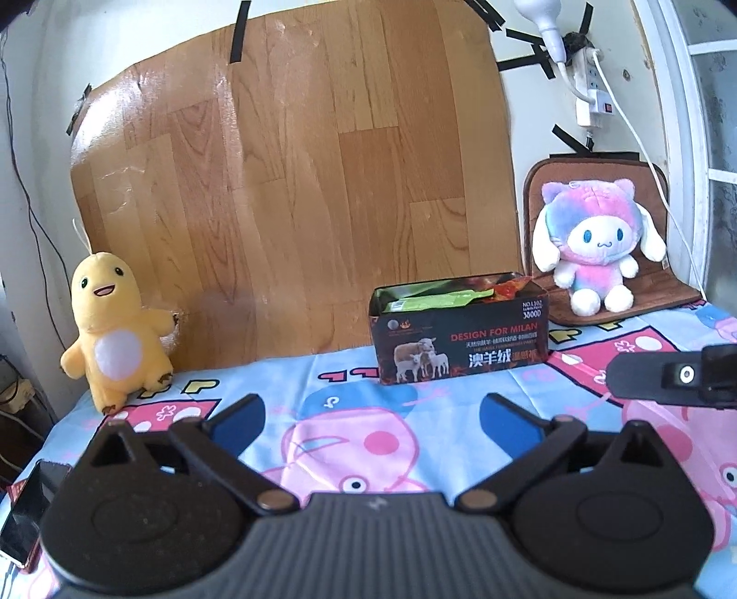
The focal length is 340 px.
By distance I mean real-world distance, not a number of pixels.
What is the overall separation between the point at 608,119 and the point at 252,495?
0.701 meters

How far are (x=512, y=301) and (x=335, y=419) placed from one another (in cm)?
22.2

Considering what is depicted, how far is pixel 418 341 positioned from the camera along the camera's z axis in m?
0.361

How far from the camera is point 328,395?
1.238 ft

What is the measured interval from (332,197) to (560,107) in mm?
417

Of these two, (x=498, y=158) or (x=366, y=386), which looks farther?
(x=498, y=158)

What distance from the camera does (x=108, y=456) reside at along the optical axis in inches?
2.48

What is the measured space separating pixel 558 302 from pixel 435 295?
22.9 cm

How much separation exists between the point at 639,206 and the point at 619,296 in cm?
14.2

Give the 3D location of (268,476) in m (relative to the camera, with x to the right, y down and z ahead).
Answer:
(-0.095, 0.139, 0.264)

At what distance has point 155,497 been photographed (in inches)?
1.99

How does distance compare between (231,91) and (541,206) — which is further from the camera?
(541,206)

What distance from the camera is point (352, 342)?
19.62 inches

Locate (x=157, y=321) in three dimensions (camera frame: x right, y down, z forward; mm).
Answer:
(-330, 7, 438)

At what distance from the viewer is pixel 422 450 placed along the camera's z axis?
0.275 m

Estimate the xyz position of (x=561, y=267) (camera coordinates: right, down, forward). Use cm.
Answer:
(27.7, -7.4, 45.9)

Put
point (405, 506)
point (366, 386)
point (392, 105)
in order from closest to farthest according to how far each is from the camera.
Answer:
point (405, 506)
point (366, 386)
point (392, 105)

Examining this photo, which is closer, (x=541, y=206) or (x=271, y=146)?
(x=271, y=146)

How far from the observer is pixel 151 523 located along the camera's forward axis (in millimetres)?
44

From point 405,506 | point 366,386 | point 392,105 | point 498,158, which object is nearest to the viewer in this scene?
point 405,506

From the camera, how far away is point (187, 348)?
501 mm

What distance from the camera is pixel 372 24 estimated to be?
0.369 metres

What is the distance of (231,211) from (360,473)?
41.6 centimetres
